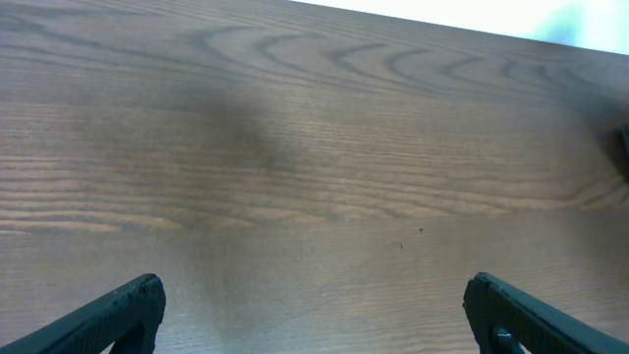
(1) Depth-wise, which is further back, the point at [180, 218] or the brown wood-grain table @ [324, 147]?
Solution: The brown wood-grain table @ [324, 147], it's more distant.
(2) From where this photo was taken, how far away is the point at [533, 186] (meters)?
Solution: I'd estimate 0.500 meters.
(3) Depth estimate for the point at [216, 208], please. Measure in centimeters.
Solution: I'd estimate 35.4 centimeters.
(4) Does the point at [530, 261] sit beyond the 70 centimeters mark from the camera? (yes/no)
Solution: No.
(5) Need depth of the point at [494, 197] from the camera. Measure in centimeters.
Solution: I'd estimate 47.0 centimeters.
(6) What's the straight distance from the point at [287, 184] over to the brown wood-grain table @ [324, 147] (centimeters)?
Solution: I get 7.3 centimeters.
